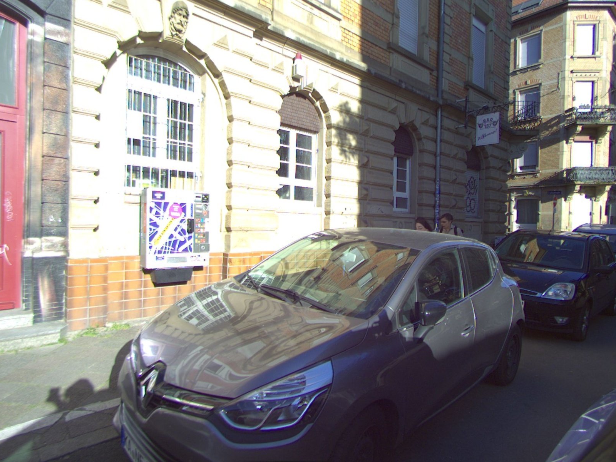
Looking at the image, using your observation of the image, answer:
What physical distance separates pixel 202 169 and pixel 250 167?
32.3 inches

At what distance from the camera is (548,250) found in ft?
26.4

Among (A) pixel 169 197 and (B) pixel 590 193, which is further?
(B) pixel 590 193

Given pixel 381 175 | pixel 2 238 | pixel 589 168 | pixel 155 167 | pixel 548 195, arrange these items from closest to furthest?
pixel 2 238 < pixel 155 167 < pixel 381 175 < pixel 589 168 < pixel 548 195

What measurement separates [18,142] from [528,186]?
2761 centimetres

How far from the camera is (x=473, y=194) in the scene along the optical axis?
12.5 metres

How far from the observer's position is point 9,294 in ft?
14.4

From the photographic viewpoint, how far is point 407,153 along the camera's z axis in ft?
33.2

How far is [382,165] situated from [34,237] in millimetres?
6772

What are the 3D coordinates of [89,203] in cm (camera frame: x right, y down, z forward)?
(-270, -33, 456)

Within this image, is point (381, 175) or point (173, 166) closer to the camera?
point (173, 166)

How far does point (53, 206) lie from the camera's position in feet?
14.5

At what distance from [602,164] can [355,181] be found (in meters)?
23.0

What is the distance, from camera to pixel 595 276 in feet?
19.2

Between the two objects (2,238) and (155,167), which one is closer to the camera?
(2,238)

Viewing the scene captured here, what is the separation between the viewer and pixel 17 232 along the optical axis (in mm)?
4404

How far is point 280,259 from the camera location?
333 cm

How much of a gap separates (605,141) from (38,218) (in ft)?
95.9

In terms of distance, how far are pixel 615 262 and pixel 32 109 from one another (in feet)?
29.9

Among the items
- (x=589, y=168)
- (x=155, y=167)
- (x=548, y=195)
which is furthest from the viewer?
(x=548, y=195)

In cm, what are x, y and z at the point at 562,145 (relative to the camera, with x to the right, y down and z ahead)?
(1549, -504, 2417)

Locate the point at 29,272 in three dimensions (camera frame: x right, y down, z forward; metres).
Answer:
(-3.26, 0.46, 4.30)

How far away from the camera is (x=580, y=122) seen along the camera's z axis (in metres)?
23.1
